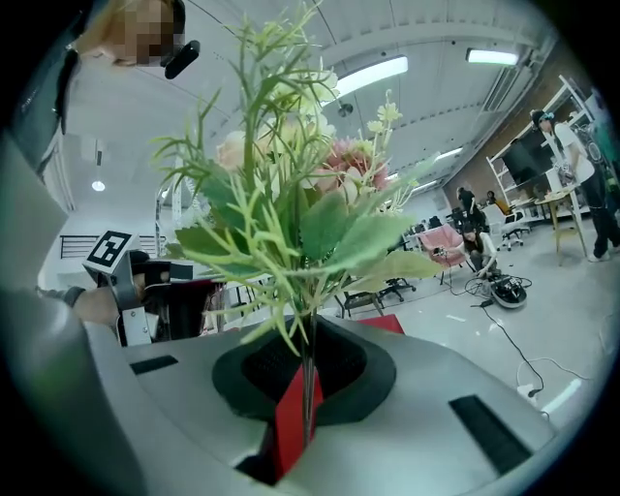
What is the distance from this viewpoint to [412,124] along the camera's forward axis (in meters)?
2.043

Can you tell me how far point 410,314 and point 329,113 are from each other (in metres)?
2.904

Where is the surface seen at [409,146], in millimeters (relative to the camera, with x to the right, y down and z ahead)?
(2392, -2390, 2759)

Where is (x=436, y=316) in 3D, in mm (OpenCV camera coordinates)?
(1352, 772, 1192)

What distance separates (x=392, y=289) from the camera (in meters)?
2.197

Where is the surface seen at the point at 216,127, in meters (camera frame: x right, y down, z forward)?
(-1.182, -1.472, 1.339)

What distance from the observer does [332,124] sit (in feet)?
6.182

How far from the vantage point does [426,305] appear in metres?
1.482

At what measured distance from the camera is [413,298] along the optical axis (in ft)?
5.897

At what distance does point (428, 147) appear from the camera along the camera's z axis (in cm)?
284.9

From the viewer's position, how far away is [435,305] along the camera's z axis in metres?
1.384

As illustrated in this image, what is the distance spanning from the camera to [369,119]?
1885 mm

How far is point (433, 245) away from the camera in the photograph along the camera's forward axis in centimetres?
212.0
